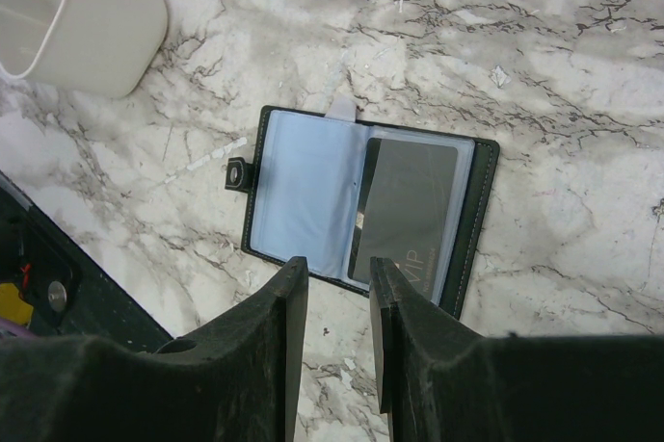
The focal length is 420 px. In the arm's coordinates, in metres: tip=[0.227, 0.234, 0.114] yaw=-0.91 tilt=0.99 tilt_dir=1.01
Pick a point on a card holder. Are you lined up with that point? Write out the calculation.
Card holder: pixel (365, 189)
Going straight down, the gripper lands at: (420, 250)
Error right in the image ≈ -0.033 m
Error up in the image ≈ 0.034 m
Image right, in the arm's axes = (cos(yaw), sin(yaw)) = (cos(-0.91), sin(-0.91)) = (0.614, -0.790)
Image up, in the arm's axes = (-sin(yaw), cos(yaw)) = (0.790, 0.614)
Move = error right · image right + error up · image up = -0.033 · (0.614, -0.790) + 0.034 · (0.790, 0.614) = (0.007, 0.047) m
Target = tip + move = (0.227, 0.234) + (0.007, 0.047) = (0.234, 0.281) m
Distance to move = √(0.007² + 0.047²) = 0.048 m
Lined up (within 0.02 m)? 0.048 ≥ 0.02, so no
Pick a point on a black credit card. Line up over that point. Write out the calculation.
Black credit card: pixel (408, 176)
Going straight down, the gripper lands at: (420, 250)
Error right in the image ≈ -0.007 m
Error up in the image ≈ 0.041 m
Image right, in the arm's axes = (cos(yaw), sin(yaw)) = (cos(-0.91), sin(-0.91)) = (0.614, -0.790)
Image up, in the arm's axes = (-sin(yaw), cos(yaw)) = (0.790, 0.614)
Move = error right · image right + error up · image up = -0.007 · (0.614, -0.790) + 0.041 · (0.790, 0.614) = (0.028, 0.031) m
Target = tip + move = (0.227, 0.234) + (0.028, 0.031) = (0.255, 0.265) m
Distance to move = √(0.028² + 0.031²) = 0.042 m
Lined up before the move (within 0.02 m)? 0.042 ≥ 0.02, so no
